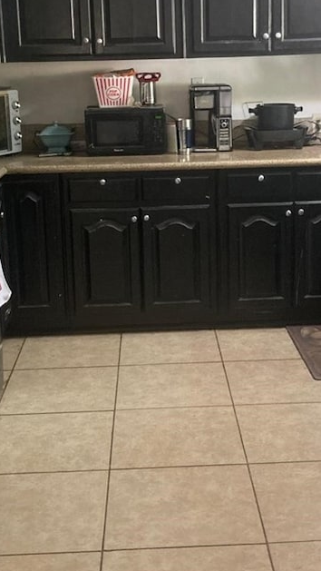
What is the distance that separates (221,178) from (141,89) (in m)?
0.76

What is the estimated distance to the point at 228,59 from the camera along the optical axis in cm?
458

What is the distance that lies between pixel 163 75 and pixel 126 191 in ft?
2.88

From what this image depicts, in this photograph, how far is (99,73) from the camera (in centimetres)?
442

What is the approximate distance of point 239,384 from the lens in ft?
12.1

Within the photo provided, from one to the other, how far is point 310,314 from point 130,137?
1315 mm

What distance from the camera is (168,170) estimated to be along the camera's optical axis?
4.08 m

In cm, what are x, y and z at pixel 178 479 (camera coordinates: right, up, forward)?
(6, -67, 292)

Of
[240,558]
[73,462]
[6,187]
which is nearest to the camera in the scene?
[240,558]

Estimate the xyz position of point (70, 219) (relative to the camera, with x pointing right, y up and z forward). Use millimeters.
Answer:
(-452, 333, 4141)

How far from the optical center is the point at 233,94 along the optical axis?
4.63 metres

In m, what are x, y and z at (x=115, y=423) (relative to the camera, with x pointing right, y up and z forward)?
(-0.18, -0.55, 3.36)

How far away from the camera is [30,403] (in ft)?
11.7

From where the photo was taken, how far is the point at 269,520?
2.66 meters

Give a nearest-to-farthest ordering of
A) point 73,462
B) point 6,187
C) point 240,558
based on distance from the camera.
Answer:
point 240,558 → point 73,462 → point 6,187

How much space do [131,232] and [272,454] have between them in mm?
1510

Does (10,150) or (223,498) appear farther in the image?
(10,150)

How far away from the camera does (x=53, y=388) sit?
3.71 m

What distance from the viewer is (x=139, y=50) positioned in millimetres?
4199

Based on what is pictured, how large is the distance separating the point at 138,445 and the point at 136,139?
5.76 feet

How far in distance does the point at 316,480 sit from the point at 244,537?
418 millimetres

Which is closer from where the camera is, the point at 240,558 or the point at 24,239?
the point at 240,558
